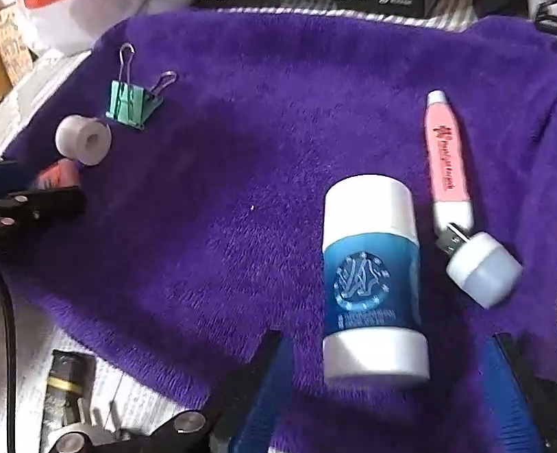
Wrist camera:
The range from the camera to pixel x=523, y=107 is 176 mm.
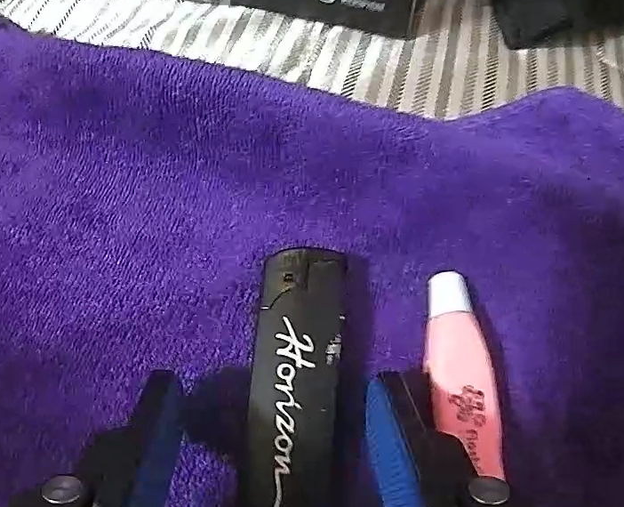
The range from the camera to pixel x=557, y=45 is 193 mm.
